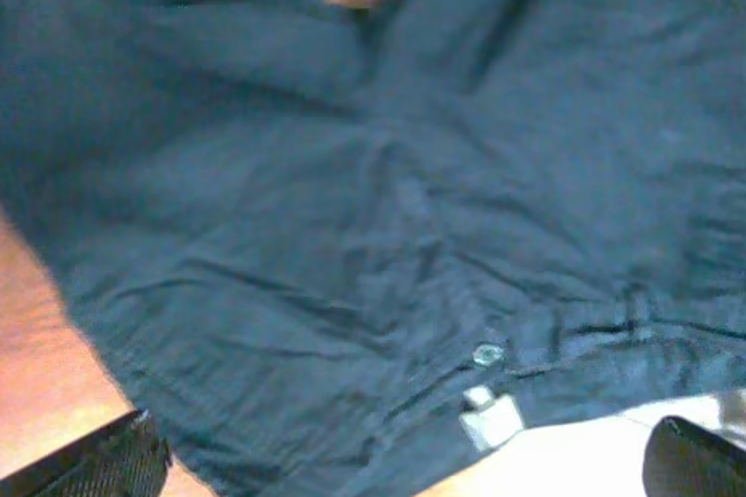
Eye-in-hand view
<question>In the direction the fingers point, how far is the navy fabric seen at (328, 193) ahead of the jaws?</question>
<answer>Around 11.9 in.</answer>
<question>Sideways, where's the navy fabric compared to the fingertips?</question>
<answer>Left 2.3 in.</answer>
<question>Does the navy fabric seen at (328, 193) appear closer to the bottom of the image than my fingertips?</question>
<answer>No.</answer>
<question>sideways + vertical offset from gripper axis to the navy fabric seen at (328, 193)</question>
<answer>Left 2.3 in and down 2.1 in.</answer>
